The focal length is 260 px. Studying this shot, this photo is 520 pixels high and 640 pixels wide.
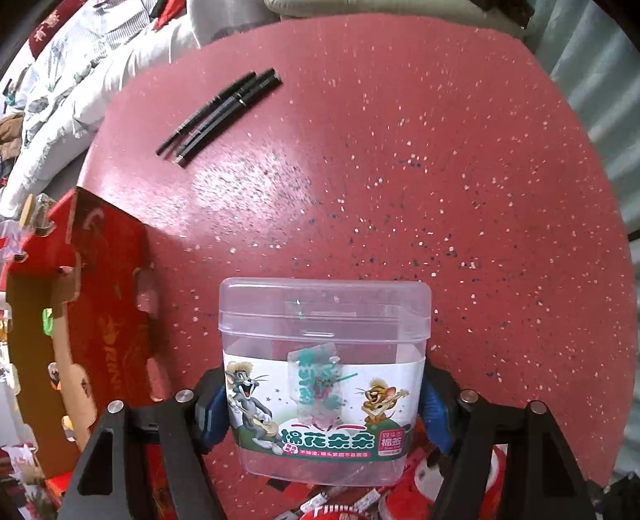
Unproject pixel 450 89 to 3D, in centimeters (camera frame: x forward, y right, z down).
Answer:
(20.3, 14.0, -18.9)

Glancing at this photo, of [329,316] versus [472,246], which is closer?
[329,316]

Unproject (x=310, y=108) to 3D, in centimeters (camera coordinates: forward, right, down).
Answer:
(21.4, -1.0, -14.7)

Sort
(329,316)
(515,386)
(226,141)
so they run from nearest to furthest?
(329,316)
(515,386)
(226,141)

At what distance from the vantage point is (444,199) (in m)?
0.180

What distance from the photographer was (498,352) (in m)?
0.151

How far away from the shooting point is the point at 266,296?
7.7 centimetres

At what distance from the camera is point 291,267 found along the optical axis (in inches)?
7.24

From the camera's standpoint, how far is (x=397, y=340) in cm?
7.1

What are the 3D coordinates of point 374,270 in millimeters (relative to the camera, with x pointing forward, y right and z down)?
(176, 39, 7)

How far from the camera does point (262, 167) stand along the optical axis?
0.671 ft

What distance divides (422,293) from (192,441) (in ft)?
0.266

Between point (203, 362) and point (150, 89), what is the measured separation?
15.76 inches

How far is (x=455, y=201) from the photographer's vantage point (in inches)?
7.03

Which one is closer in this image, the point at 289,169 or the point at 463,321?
the point at 463,321

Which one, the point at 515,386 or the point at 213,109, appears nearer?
the point at 515,386

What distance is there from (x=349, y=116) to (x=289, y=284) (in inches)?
7.67

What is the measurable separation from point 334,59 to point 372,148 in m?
0.151

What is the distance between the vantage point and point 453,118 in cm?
19.5

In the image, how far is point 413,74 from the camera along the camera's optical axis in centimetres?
21.3

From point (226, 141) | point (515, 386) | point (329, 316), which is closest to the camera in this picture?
point (329, 316)

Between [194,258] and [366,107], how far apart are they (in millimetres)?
208

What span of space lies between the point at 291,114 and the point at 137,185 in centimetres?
18.8
